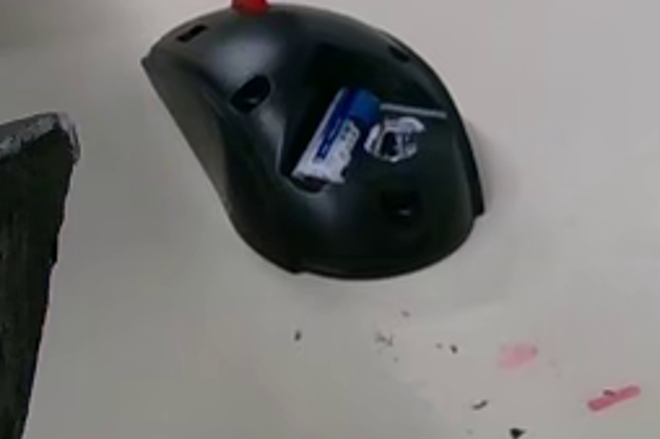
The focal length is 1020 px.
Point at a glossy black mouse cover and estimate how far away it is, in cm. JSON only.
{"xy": [331, 141], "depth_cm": 22.7}
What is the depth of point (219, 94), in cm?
24.6
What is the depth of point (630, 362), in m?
0.203
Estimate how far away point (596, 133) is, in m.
0.276
